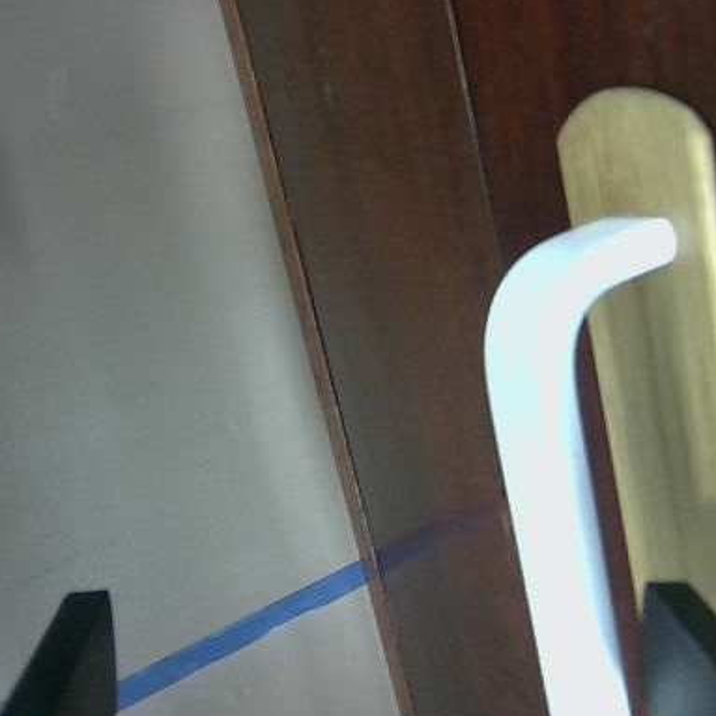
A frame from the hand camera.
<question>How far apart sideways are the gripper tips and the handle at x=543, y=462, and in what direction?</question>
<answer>2.4cm right.</answer>
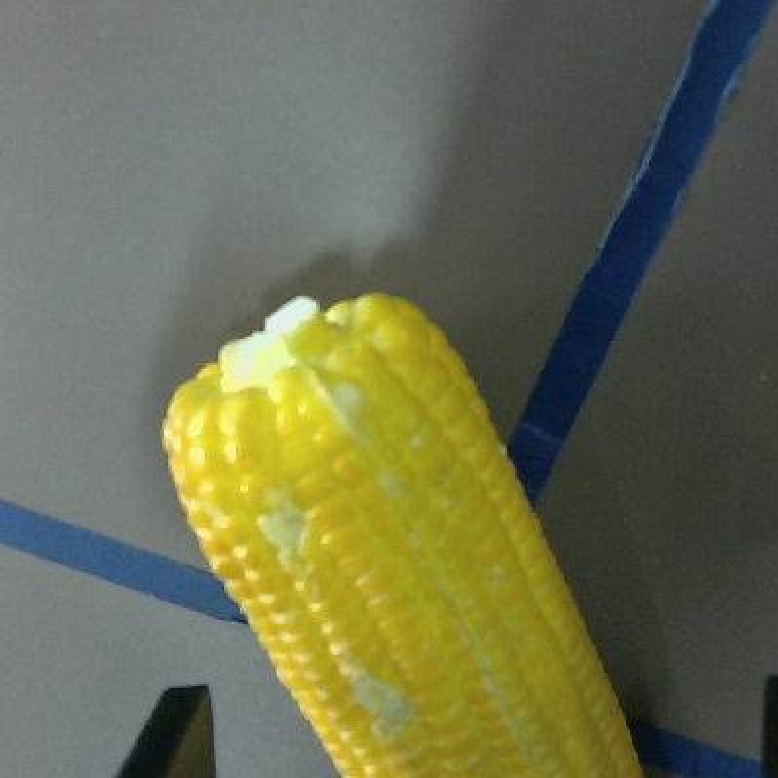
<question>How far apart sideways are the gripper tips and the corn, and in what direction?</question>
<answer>1.3cm left.</answer>
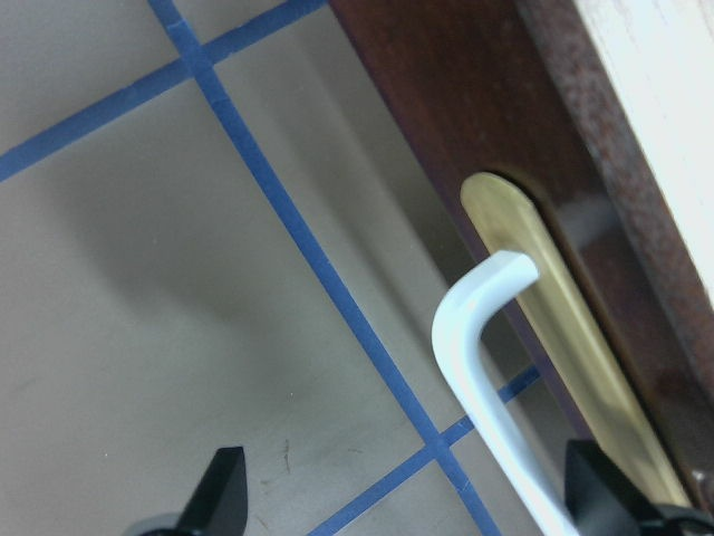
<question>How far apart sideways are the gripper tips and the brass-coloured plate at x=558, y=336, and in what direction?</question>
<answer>4.8cm right.</answer>
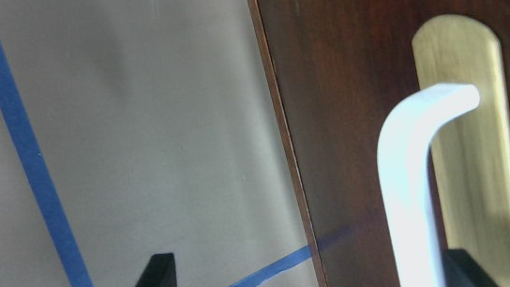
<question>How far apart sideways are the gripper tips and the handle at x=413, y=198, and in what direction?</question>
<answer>3.0cm right.</answer>
